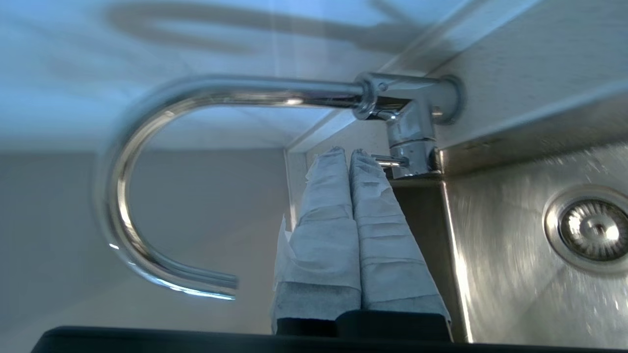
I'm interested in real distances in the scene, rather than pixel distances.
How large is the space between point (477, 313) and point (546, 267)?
162mm

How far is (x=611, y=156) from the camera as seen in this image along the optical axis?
1.247 feet

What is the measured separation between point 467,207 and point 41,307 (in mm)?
756

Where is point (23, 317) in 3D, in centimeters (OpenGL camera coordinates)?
(-47.3, -22.9, -50.5)

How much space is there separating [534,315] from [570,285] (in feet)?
0.258

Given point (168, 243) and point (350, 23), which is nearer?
point (350, 23)

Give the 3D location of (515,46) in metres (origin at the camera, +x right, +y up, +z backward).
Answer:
(0.174, 0.113, -0.269)

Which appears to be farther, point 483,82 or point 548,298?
point 548,298

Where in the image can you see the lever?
[390,160]

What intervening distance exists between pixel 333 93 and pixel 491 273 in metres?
0.459

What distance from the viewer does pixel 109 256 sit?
0.556 metres

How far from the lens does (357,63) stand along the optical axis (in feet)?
1.145

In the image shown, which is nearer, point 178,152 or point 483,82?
point 483,82

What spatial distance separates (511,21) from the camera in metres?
0.270

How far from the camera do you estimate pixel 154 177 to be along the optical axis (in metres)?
0.591

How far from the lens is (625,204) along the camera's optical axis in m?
0.376

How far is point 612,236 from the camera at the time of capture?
38.7 cm

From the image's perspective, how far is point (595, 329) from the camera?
0.408 meters
